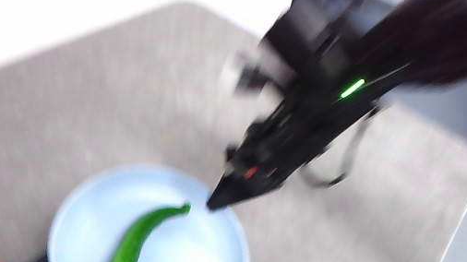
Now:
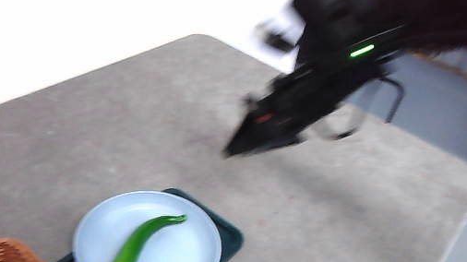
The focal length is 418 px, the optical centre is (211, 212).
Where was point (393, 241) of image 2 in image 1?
[393, 234]
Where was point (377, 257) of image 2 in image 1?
[376, 253]
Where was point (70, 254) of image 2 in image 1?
[42, 255]
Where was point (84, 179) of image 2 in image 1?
[57, 167]
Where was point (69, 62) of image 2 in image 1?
[39, 30]
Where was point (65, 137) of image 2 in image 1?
[35, 118]
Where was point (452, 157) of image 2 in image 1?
[453, 139]
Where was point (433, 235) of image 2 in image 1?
[435, 227]
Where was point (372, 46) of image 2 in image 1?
moved
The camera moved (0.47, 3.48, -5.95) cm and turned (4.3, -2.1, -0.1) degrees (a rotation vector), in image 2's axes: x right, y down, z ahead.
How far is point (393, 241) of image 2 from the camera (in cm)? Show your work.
Same point in image 1: (393, 234)
Lens distortion: small
With the camera's turn undone = (393, 234) rotated by (-4.3, 2.1, 0.1) degrees = (413, 267)
Shift in y = 267 - 241 = 26 px
Pixels from centre = 267 - 212 = 55 px
Depth = (focal length × move down - pixels from centre × move ahead) / shift = (418 × 3.48 - 55 × (-5.95)) / 26 = (1454.64 - (-327.25)) / 26 = 1781.89 / 26 = 68.5 cm
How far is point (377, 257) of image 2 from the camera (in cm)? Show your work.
Same point in image 1: (376, 253)
Lens distortion: small
With the camera's turn undone = (376, 253) rotated by (-4.3, 2.1, 0.1) degrees = (396, 286)
Shift in y = 286 - 257 = 29 px
Pixels from centre = 286 - 212 = 74 px
Depth = (focal length × move down - pixels from centre × move ahead) / shift = (418 × 3.48 - 74 × (-5.95)) / 29 = (1454.64 - (-440.3)) / 29 = 1894.94 / 29 = 65.3 cm
